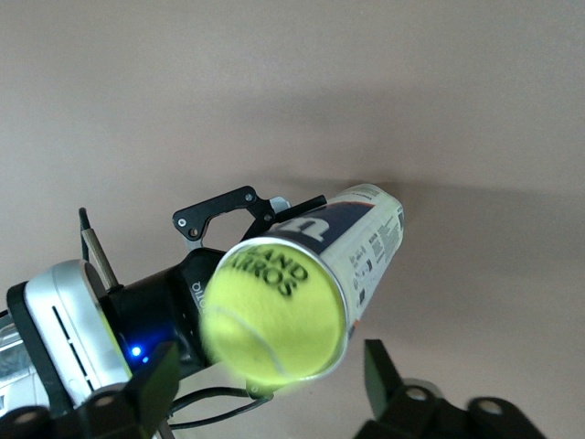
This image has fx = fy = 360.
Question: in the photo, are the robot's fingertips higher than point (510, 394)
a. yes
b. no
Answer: a

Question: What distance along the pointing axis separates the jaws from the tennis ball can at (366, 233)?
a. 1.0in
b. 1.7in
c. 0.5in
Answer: b

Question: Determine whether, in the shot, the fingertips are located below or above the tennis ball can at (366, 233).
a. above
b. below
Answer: b

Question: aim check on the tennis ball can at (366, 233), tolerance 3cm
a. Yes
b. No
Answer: b

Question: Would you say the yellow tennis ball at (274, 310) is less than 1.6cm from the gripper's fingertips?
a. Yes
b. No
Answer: b

